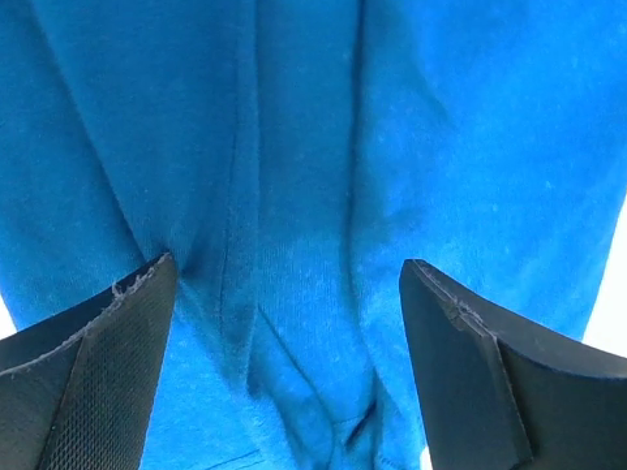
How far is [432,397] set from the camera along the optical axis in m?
0.12

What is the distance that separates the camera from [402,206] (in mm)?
158

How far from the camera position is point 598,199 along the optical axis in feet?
0.61

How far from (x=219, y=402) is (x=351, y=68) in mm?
123

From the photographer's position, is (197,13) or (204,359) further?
(204,359)

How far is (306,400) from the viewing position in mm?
195

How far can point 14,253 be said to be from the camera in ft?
0.44

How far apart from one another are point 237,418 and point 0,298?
9.2cm

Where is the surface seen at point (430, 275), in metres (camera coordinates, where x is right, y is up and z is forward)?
(0.030, -0.010, 0.132)

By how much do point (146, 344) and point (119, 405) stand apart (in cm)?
2.1

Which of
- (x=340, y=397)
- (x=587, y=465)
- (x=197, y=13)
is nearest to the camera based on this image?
(x=587, y=465)

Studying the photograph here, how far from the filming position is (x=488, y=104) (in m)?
0.15

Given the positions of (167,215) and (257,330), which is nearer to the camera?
(167,215)

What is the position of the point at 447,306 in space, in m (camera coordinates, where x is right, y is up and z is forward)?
(0.028, -0.015, 0.110)

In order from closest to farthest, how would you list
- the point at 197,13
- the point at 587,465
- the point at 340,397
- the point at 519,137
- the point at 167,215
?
the point at 587,465, the point at 197,13, the point at 167,215, the point at 519,137, the point at 340,397

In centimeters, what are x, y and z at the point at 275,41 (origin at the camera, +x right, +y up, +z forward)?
(-1.0, 4.9, 12.6)

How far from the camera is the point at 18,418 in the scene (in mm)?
66

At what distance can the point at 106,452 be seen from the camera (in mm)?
97

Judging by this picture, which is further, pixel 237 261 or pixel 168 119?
pixel 237 261

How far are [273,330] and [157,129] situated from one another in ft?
0.26

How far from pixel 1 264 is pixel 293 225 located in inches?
3.17

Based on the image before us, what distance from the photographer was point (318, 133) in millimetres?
143
